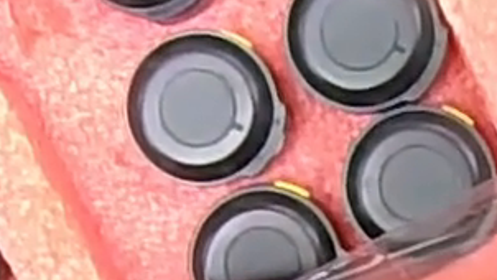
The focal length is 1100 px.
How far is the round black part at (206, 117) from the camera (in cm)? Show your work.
Edge pixels: (126, 111), (287, 111)
True size ~ 3.1 cm
Apparent size = 287 - 126 = 161 px
Depth = focal length * true size / apparent size = 1100 * 3.1 / 161 = 21.2 cm
